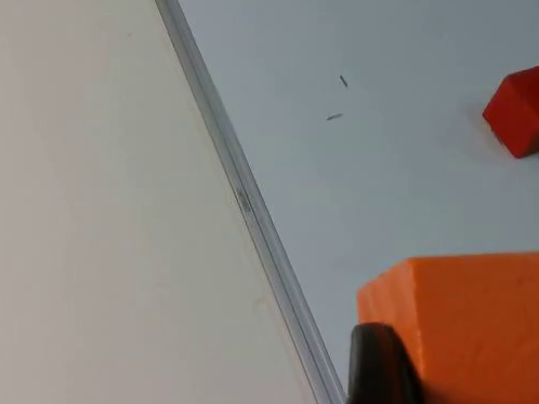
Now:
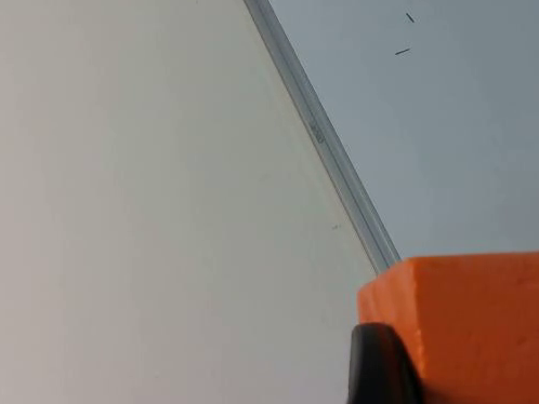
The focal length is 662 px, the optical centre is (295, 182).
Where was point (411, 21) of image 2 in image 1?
[344, 84]
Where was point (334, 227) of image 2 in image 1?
[257, 303]
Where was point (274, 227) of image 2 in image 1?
[195, 302]
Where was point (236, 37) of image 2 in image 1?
[165, 90]
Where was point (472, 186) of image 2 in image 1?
[395, 262]
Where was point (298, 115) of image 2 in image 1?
[225, 178]
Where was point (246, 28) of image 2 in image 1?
[176, 81]
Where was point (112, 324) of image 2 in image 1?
out of view
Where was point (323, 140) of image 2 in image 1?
[249, 208]
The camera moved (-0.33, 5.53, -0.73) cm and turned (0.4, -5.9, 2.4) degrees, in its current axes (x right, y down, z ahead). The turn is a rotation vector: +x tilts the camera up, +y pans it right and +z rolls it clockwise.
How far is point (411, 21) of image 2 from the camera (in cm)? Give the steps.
Match in image 1: (344, 84)
Lens distortion: small
Without the rotation = (344, 84) rotated by (-0.4, 5.9, -2.4) degrees = (409, 84)
Parallax in y = 84 - 21 = 63 px
Pixels from centre = 84 - 182 = -98 px
Depth = (focal length * move down - pixels from centre * move ahead) / parallax = (662 * 5.53 - (-98) * (-0.73)) / 63 = (3660.86 - 71.54) / 63 = 3589.32 / 63 = 57.0 cm
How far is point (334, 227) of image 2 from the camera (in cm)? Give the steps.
Match in image 1: (257, 303)
Lens distortion: small
Without the rotation = (257, 303) rotated by (-0.4, 5.9, -2.4) degrees = (330, 308)
Parallax in y = 308 - 227 = 81 px
Pixels from centre = 308 - 182 = 126 px
Depth = (focal length * move down - pixels from centre * move ahead) / parallax = (662 * 5.53 - 126 * (-0.73)) / 81 = (3660.86 - (-91.98)) / 81 = 3752.84 / 81 = 46.3 cm
